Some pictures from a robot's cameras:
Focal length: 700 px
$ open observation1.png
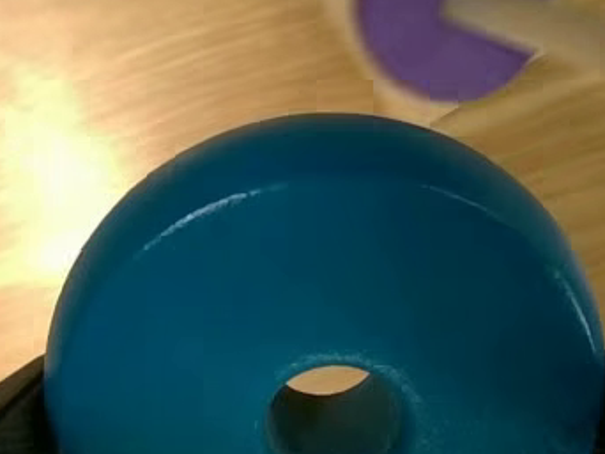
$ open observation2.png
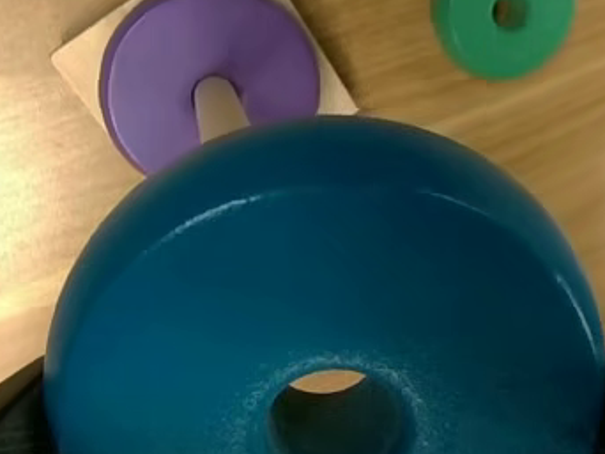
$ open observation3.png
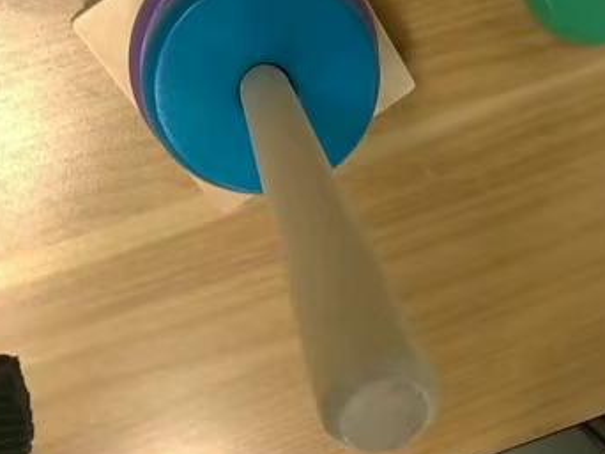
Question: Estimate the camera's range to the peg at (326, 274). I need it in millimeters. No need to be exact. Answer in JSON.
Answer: {"estimate_mm": 95}

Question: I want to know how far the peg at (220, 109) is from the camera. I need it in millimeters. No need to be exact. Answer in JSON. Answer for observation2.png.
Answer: {"estimate_mm": 210}

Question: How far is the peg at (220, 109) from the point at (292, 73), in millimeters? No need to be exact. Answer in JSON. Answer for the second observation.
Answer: {"estimate_mm": 42}

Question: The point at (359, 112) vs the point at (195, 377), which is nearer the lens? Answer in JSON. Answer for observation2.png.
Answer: {"estimate": "point at (195, 377)"}

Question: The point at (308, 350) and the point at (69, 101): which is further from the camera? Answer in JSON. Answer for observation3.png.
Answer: {"estimate": "point at (69, 101)"}

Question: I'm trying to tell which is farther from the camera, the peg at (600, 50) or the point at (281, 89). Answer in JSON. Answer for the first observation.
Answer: {"estimate": "point at (281, 89)"}

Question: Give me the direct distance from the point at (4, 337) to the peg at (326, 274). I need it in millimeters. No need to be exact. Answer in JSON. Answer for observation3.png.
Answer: {"estimate_mm": 226}

